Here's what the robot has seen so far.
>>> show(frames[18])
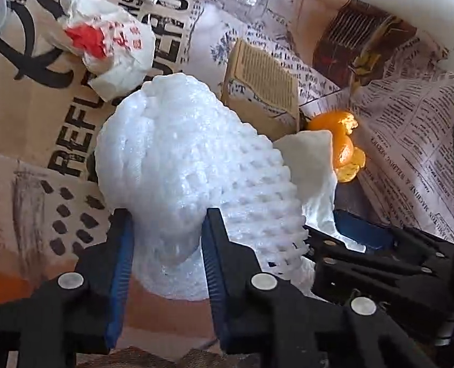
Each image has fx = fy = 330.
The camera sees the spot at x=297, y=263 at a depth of 15.3 centimeters.
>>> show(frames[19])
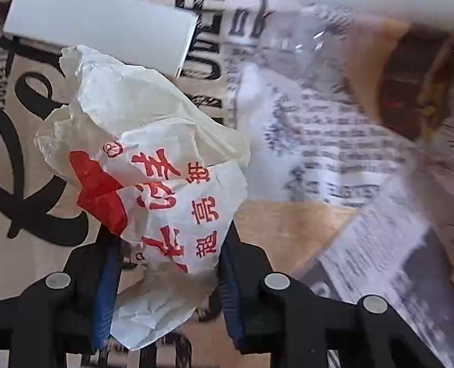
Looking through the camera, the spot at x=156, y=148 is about 9.2 centimeters away.
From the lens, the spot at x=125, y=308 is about 10.1 centimeters away.
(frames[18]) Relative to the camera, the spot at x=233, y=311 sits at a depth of 7.7 centimeters.
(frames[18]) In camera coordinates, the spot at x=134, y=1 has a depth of 28.0 centimeters.
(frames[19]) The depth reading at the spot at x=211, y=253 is 9.7 centimeters.
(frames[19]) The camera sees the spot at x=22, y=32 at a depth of 20.4 centimeters.
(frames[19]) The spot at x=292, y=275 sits 18.4 centimeters from the camera.
